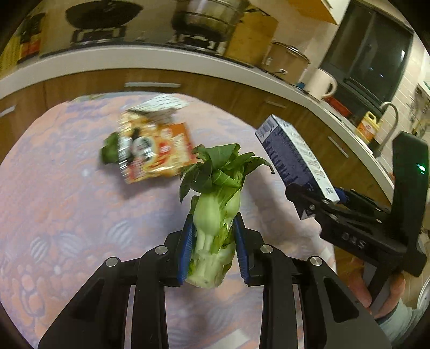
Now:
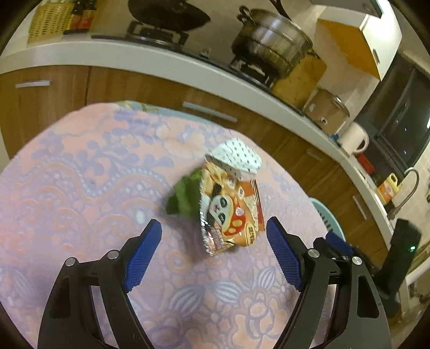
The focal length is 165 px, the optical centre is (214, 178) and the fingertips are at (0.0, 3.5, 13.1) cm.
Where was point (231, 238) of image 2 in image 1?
[154, 169]
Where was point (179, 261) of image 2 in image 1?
[115, 198]
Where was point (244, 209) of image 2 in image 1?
[171, 145]
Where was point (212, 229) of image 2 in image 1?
[132, 163]
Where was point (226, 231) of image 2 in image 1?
[151, 165]
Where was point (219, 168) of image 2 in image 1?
[137, 116]
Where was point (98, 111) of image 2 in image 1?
[55, 111]
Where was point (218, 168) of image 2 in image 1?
[135, 116]
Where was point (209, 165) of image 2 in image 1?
[125, 115]
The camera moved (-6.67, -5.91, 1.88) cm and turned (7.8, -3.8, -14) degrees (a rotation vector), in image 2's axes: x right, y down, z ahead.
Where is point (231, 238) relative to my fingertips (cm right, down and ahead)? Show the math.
Match in image 1: (154, 169)
Lens distortion: small
With the camera's turn undone = (154, 169) rotated by (-7.8, 3.8, 14) degrees = (167, 179)
Parallax in x = 167 - 231 = -64 px
Pixels from centre = 167 - 214 = -47 px
Depth = (focal length * move right - pixels from centre * move ahead) / parallax = (165 * (-6.67) - (-47) * 1.88) / (-64) = (-1100.55 - (-88.36)) / (-64) = -1012.19 / (-64) = 15.8 cm
Right of the camera ~ 1.7 cm
Down from the camera ~ 6.1 cm
From the fingertips = (right, down, depth) - fingertips = (1.7, 6.1, 15.8) - (0.0, 3.5, 13.1) = (1.7, 2.6, 2.7) cm
Between the fingers? no
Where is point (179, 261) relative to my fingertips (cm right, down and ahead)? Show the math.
Match in image 1: (115, 198)
Lens distortion: too large to triangulate
Estimated depth ~ 13.6 cm
Right of the camera ~ -3.3 cm
Down from the camera ~ 7.6 cm
From the fingertips = (right, down, depth) - fingertips = (-3.3, 7.6, 13.6) - (0.0, 3.5, 13.1) = (-3.3, 4.1, 0.5) cm
Between the fingers? no
